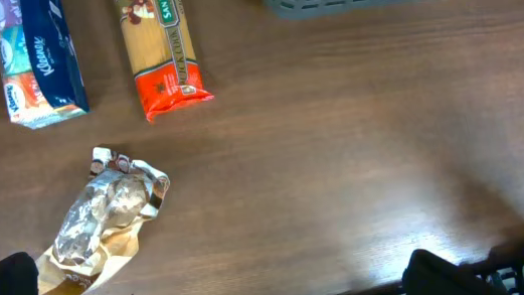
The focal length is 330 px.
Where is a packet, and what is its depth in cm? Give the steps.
Location: (118, 201)
Endpoints: (66, 216), (136, 252)
Span in pixels = sqrt((136 - 66)**2 + (252 - 216)**2) = 79 px
True span ~ 8.9 cm
Depth = focal length * true span / span in pixels = 330 * 8.9 / 79 = 37.2 cm
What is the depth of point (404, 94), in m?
0.461
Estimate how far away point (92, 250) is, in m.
0.360
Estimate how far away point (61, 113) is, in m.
0.388
